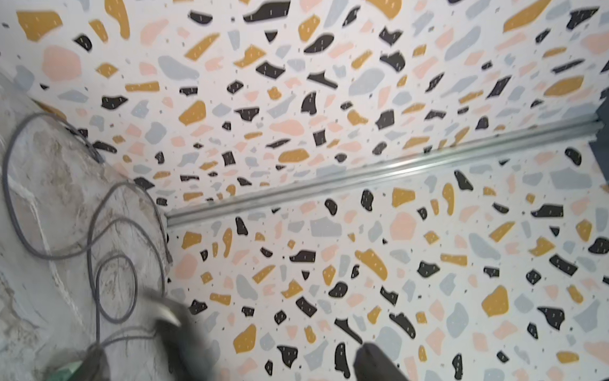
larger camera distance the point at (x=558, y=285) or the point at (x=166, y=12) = the point at (x=558, y=285)
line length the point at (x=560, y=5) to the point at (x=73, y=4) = 0.646 m
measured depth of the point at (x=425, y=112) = 0.727 m
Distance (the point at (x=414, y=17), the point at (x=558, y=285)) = 0.598 m
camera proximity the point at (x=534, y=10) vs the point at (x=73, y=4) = the point at (x=73, y=4)
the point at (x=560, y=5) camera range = 0.569 m
